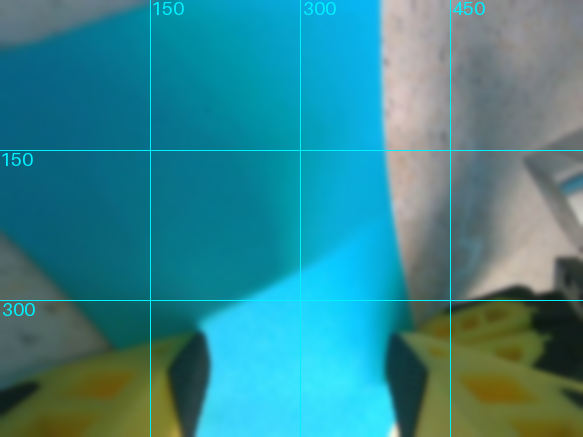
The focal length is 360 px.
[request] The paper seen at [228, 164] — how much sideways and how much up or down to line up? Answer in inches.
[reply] 0.7 inches left, 1.8 inches up
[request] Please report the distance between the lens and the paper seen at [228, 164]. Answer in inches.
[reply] 3.5 inches
